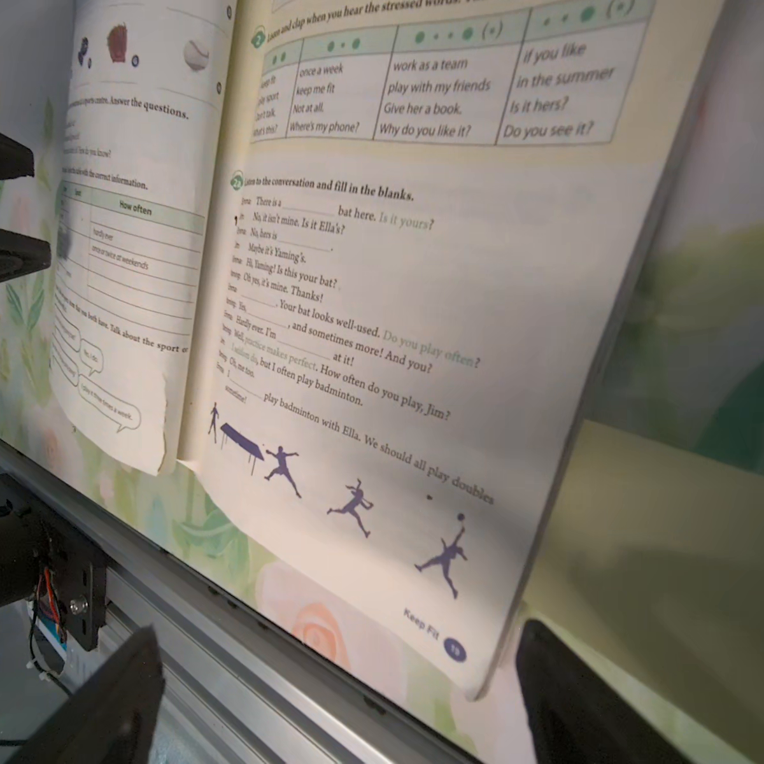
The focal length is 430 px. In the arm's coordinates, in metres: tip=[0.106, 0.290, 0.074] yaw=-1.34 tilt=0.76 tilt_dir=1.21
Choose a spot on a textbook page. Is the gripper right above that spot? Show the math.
Textbook page: pixel (442, 189)
Going straight down, the gripper lands at: (440, 544)
Offset right in the picture ≈ 0.001 m
Offset up in the picture ≈ 0.106 m
Picture right, in the arm's axes = (cos(yaw), sin(yaw)) = (cos(-1.34), sin(-1.34)) = (0.229, -0.973)
Picture up, in the arm's axes = (-sin(yaw), cos(yaw)) = (0.973, 0.229)
Move = offset right × picture right + offset up × picture up = 0.001 × (0.229, -0.973) + 0.106 × (0.973, 0.229) = (0.103, 0.023) m
Goal = tip + move = (0.106, 0.290) + (0.103, 0.023) = (0.209, 0.313) m
Distance to move = √(0.103² + 0.023²) = 0.106 m
Lined up (within 0.02 m)? 0.106 ≥ 0.02, so no
